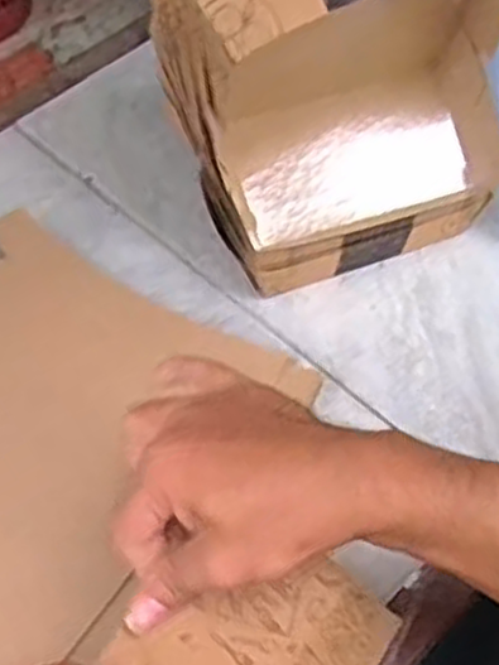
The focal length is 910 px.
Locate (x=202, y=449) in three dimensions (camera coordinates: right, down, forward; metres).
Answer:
(-0.019, 0.050, 0.389)

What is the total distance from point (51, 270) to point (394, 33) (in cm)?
30.0

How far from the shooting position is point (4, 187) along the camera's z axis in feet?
2.488

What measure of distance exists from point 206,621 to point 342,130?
1.225 ft

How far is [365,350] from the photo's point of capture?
64.3 centimetres

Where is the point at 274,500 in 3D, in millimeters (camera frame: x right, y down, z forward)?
(11, 71, 381)

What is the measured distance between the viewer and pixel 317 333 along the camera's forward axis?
0.653 metres

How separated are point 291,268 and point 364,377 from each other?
93mm

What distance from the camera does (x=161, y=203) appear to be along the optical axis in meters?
0.734

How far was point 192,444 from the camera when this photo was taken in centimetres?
39.1

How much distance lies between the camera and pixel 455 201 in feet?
2.129

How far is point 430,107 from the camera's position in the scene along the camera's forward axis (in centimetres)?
65.4

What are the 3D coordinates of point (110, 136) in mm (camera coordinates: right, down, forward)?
(-110, -158, 776)

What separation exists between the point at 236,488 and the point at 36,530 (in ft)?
0.815

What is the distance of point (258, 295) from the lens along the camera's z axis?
2.206 ft

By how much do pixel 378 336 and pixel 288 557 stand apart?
0.292m

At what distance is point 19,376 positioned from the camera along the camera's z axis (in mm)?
650
